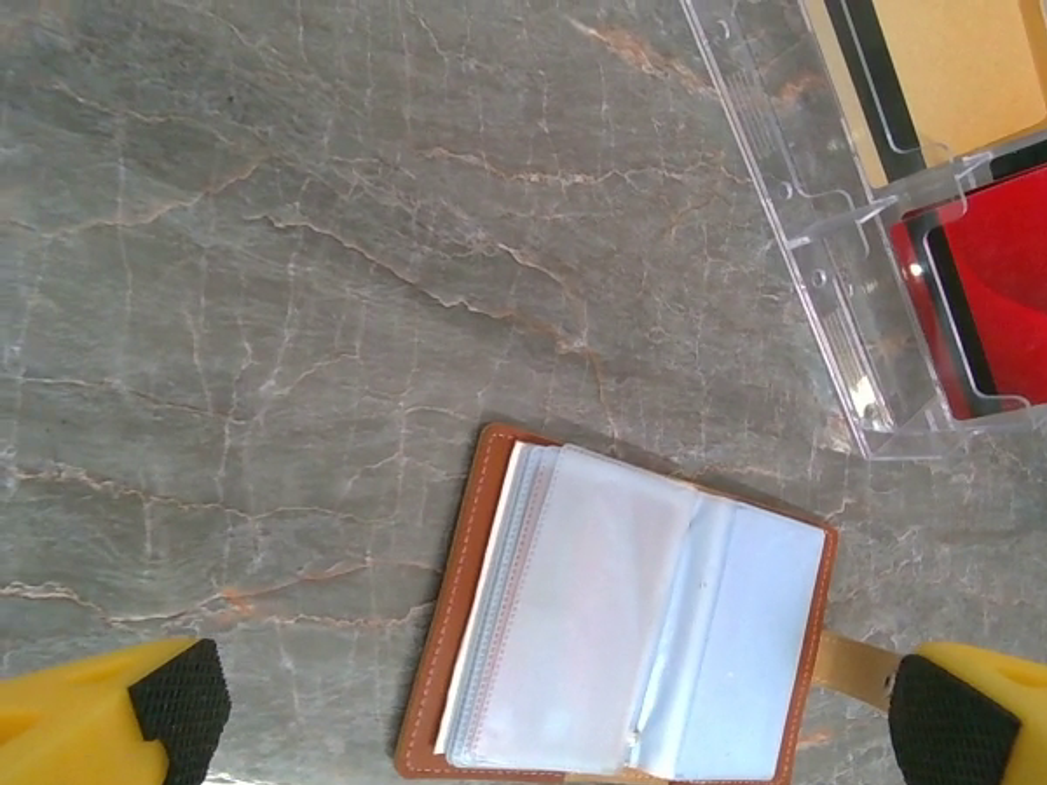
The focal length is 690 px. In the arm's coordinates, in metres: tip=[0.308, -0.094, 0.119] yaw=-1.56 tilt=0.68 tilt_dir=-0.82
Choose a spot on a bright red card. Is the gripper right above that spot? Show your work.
Bright red card: pixel (1021, 279)
Going straight down, the gripper lands at: (358, 542)
Error right in the image ~ 0.222 m
Error up in the image ~ 0.081 m
Image right, in the arm's axes = (cos(yaw), sin(yaw)) = (cos(-1.56), sin(-1.56)) = (0.011, -1.000)
Image up, in the arm's axes = (-sin(yaw), cos(yaw)) = (1.000, 0.011)
Move = error right * image right + error up * image up = 0.222 * (0.011, -1.000) + 0.081 * (1.000, 0.011) = (0.083, -0.221) m
New position = tip + move = (0.308, -0.094) + (0.083, -0.221) = (0.391, -0.315) m
Length of the move = sqrt(0.083**2 + (-0.221)**2) = 0.236 m
Lined up (within 0.02 m)? 0.236 >= 0.02, so no
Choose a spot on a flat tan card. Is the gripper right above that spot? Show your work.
Flat tan card: pixel (960, 70)
Going straight down, the gripper lands at: (358, 542)
Error right in the image ~ 0.183 m
Error up in the image ~ 0.145 m
Image right, in the arm's axes = (cos(yaw), sin(yaw)) = (cos(-1.56), sin(-1.56)) = (0.011, -1.000)
Image up, in the arm's axes = (-sin(yaw), cos(yaw)) = (1.000, 0.011)
Move = error right * image right + error up * image up = 0.183 * (0.011, -1.000) + 0.145 * (1.000, 0.011) = (0.147, -0.181) m
New position = tip + move = (0.308, -0.094) + (0.147, -0.181) = (0.455, -0.275) m
Length of the move = sqrt(0.147**2 + (-0.181)**2) = 0.233 m
Lined up (within 0.02 m)? 0.233 >= 0.02, so no
